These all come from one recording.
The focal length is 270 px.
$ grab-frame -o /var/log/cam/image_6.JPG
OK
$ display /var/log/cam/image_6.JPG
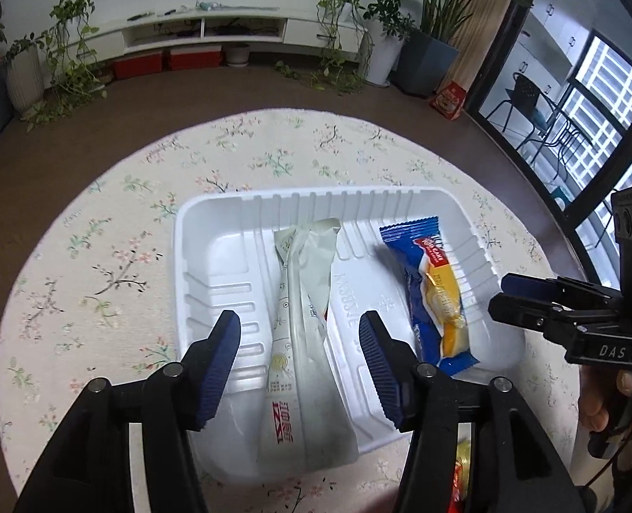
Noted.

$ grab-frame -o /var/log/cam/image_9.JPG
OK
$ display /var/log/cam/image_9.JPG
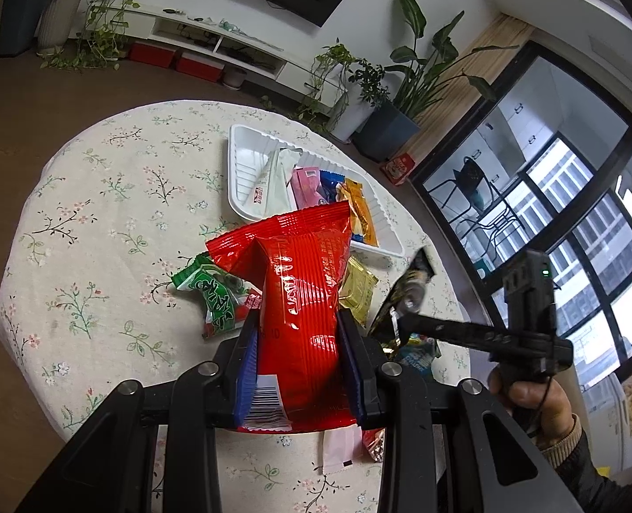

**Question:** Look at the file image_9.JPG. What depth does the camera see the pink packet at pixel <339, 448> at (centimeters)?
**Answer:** 19.2 cm

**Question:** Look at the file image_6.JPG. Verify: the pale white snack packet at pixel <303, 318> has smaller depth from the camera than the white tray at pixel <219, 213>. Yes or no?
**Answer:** yes

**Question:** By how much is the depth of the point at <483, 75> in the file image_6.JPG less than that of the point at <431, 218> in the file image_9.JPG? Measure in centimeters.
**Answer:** 86.1 cm

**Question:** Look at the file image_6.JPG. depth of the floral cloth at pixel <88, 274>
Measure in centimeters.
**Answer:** 15.7 cm

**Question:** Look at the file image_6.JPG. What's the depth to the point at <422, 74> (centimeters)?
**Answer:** 159.5 cm

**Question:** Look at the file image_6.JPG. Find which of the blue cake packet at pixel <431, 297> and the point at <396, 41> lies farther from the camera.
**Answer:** the point at <396, 41>

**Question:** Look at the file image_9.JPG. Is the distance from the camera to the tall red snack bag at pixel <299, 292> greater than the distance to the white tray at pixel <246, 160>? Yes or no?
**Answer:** no

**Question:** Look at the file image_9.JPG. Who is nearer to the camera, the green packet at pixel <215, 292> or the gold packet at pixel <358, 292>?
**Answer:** the green packet

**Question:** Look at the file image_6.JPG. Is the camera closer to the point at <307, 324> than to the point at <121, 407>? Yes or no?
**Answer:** no

